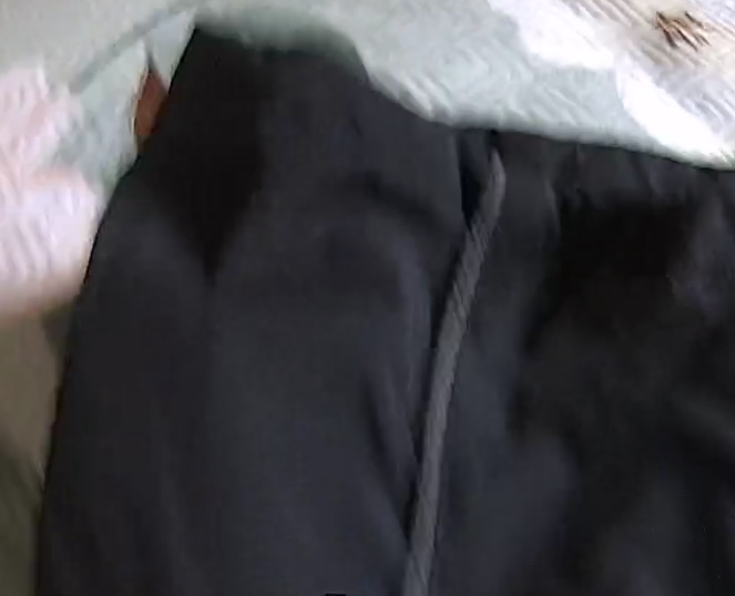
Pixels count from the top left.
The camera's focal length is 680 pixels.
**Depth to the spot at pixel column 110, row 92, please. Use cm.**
32.7 cm

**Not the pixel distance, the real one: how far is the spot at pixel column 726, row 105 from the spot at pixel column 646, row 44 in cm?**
5.7 cm

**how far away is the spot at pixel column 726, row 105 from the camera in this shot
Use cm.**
31.5 cm

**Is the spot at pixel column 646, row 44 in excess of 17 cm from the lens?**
yes

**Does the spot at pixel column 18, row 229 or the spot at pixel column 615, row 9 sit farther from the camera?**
the spot at pixel column 615, row 9

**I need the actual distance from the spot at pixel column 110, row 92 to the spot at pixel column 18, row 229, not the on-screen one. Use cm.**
8.5 cm

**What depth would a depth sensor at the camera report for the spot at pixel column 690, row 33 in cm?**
34.5 cm

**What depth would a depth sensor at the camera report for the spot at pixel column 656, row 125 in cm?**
30.6 cm

